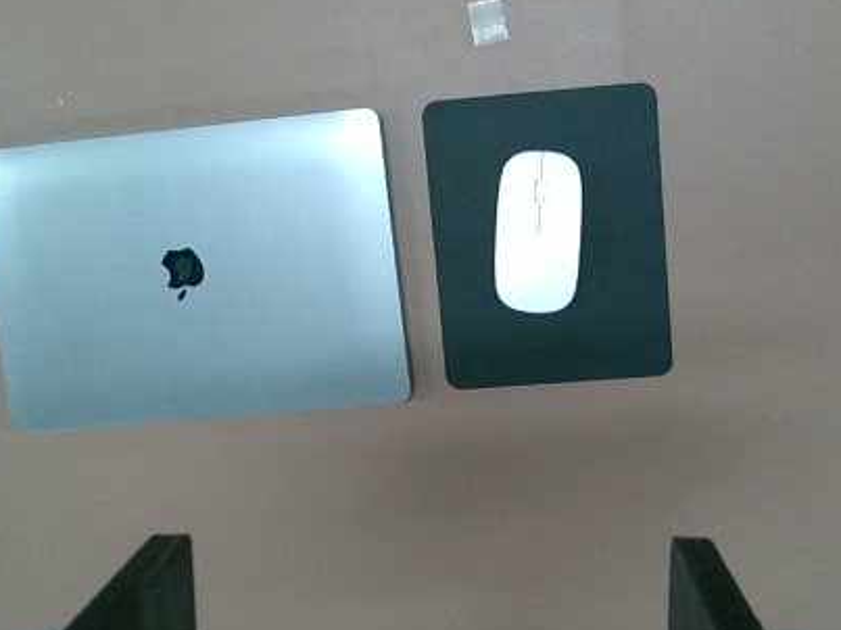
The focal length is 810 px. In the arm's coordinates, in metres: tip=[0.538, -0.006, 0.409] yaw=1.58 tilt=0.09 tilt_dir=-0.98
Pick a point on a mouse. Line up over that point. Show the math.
Mouse: at (539, 230)
Going straight down, the gripper lands at: (512, 261)
Error right in the image: about 0.018 m
Error up in the image: about 0.021 m
Image right, in the arm's axes = (cos(yaw), sin(yaw)) = (cos(1.58), sin(1.58)) = (-0.009, 1.000)
Image up, in the arm's axes = (-sin(yaw), cos(yaw)) = (-1.000, -0.009)
Move = error right * image right + error up * image up = 0.018 * (-0.009, 1.000) + 0.021 * (-1.000, -0.009) = (-0.021, 0.018) m
Target = tip + move = (0.538, -0.006) + (-0.021, 0.018) = (0.517, 0.012) m
Distance to move = sqrt((-0.021)^2 + 0.018^2) = 0.028 m
Lined up already (within 0.02 m)? 0.028 >= 0.02, so no
